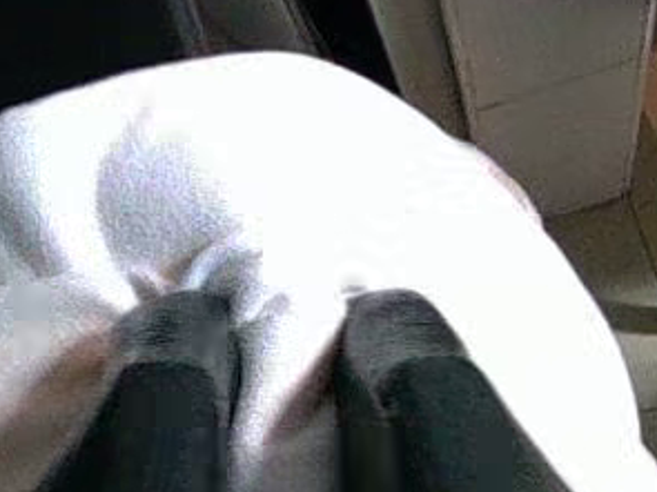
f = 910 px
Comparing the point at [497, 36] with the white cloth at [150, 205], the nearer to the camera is the white cloth at [150, 205].
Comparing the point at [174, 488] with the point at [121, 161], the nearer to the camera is the point at [174, 488].
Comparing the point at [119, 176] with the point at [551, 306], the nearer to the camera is the point at [119, 176].
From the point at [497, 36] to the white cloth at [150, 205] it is 567 millimetres.
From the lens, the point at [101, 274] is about 113 millimetres away.
